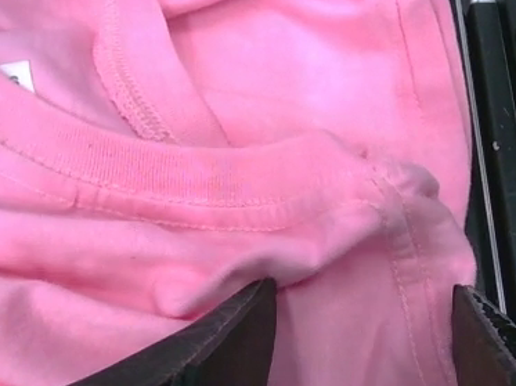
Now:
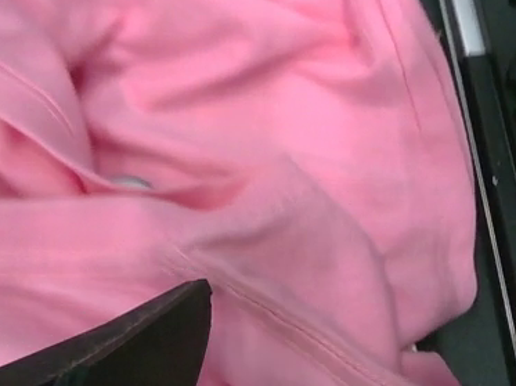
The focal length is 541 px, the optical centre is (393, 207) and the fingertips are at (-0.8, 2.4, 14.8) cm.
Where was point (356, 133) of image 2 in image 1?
[340, 83]
